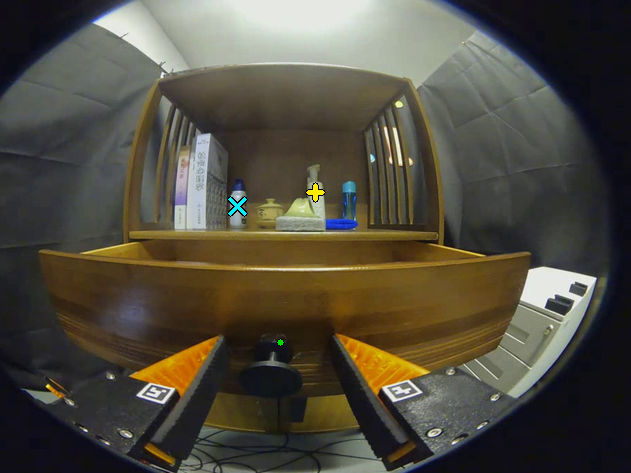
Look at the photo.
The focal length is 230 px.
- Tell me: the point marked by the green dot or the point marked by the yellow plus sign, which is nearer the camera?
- the point marked by the green dot
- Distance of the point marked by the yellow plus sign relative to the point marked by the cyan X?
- 209 millimetres
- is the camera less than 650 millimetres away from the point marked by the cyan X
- yes
